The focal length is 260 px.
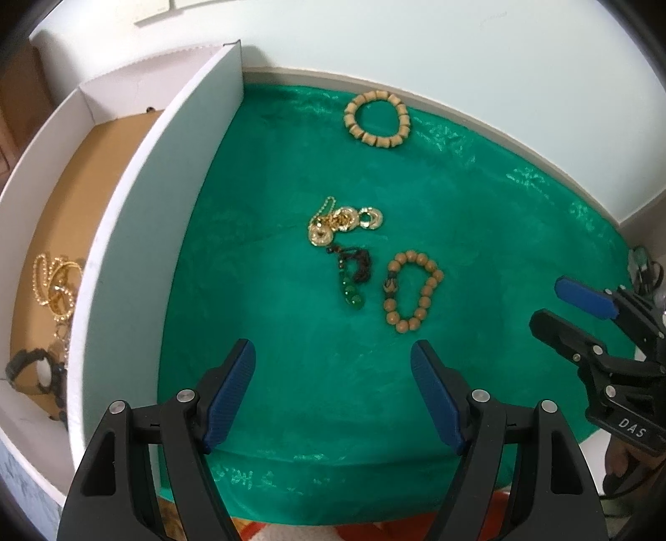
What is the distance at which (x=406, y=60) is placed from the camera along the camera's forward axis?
24.6 cm

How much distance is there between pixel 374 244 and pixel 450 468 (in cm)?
24.4

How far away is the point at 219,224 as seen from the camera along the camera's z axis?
0.230 metres

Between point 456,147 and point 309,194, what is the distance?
23.3cm

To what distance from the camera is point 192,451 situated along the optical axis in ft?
0.157

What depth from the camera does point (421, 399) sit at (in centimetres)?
20.3

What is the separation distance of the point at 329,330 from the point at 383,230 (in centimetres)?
11.4

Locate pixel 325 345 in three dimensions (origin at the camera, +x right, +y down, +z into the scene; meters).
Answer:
(-0.006, 0.062, 0.208)

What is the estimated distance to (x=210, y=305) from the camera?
0.667ft

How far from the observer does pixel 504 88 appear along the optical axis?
239 millimetres

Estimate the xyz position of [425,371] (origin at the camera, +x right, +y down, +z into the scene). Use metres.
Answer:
(0.038, 0.041, 0.096)

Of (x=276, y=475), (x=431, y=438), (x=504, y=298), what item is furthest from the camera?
(x=504, y=298)

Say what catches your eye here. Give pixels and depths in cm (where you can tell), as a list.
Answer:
- round-bead wooden bracelet [413,292]
- green cloth [480,233]: 27.9 cm
- white box [137,200]: 13.2 cm
- block-bead wooden bracelet [378,121]
- dark bracelet [35,371]

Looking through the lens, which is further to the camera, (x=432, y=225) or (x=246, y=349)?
(x=432, y=225)

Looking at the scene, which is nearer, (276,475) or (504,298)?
(276,475)

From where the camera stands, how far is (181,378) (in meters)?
0.177

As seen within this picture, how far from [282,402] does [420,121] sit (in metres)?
0.372

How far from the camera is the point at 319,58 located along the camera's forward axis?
0.851 feet
